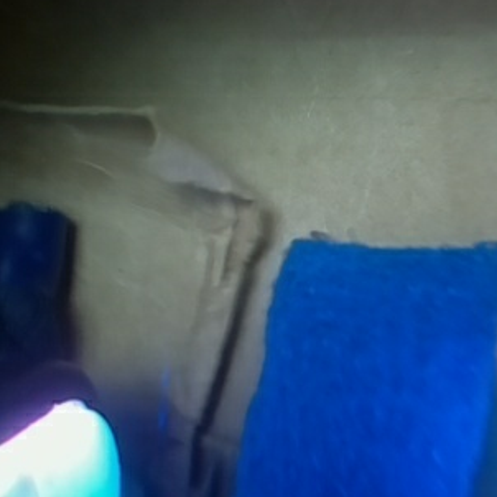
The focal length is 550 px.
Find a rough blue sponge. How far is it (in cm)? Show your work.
Location: (369, 408)
Endpoints: (255, 400), (481, 442)
Span in pixels = √((481 - 255)² + (442 - 400)²) = 230 px
Real span ≈ 2.7 cm
Distance from the camera = focal length × real span / span in pixels = 550 × 2.7 / 230 = 6.5 cm
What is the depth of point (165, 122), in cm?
8.9
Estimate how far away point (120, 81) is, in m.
0.091
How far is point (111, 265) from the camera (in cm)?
8.7
